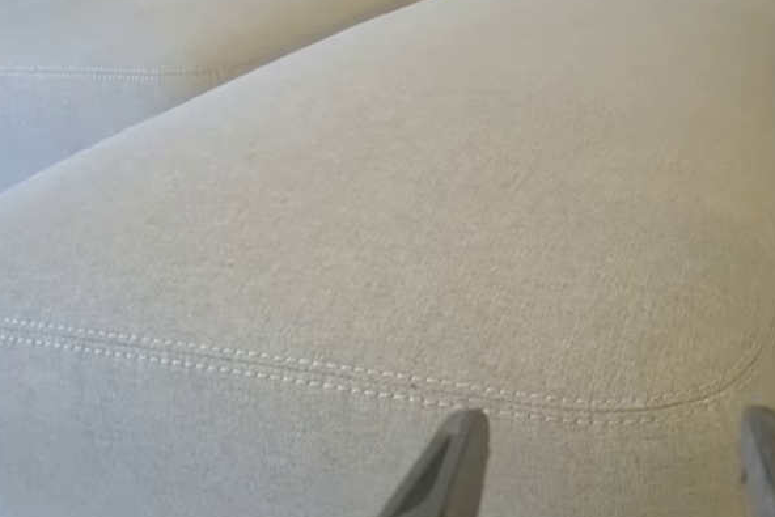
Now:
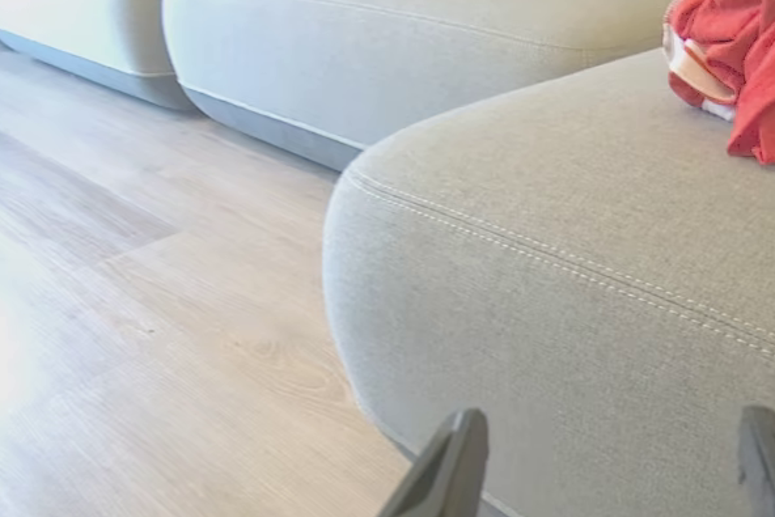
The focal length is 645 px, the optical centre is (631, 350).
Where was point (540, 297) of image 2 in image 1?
[135, 401]
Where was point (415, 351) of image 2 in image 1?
[33, 496]
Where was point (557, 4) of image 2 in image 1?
[171, 24]
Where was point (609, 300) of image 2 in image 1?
[213, 384]
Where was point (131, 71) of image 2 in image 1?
out of view
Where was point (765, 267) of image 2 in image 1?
[380, 300]
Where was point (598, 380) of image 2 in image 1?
[236, 477]
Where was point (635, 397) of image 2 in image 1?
[281, 484]
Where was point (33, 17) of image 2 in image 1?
out of view
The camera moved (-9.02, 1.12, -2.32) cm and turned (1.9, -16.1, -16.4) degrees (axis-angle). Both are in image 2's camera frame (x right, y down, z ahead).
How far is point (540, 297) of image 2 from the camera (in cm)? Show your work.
In image 1: (135, 401)
Lens distortion: too large to triangulate
Depth by eye ≈ 38.2 cm
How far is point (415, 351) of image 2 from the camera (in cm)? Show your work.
In image 1: (33, 496)
Lens distortion: too large to triangulate
Depth by eye ≈ 46.7 cm
